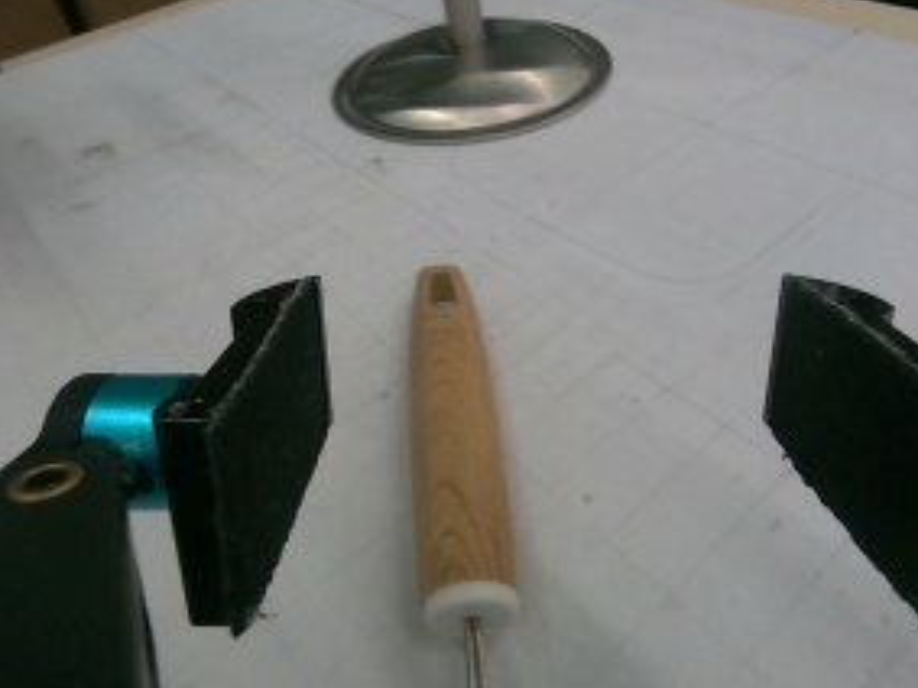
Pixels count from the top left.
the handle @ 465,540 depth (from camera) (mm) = 151
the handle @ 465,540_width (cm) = 2.0
